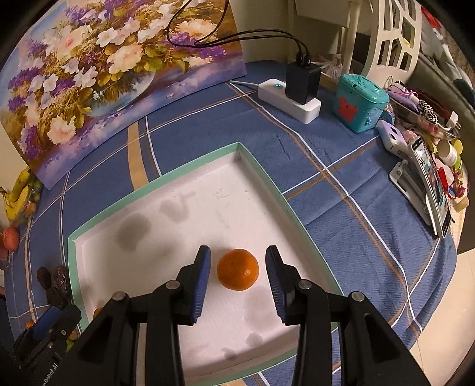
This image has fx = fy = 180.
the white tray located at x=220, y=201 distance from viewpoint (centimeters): 21.4
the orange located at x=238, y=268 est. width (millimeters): 36
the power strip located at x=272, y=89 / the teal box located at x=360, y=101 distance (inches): 6.0
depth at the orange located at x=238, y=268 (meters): 0.148
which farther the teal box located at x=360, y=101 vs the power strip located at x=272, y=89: power strip
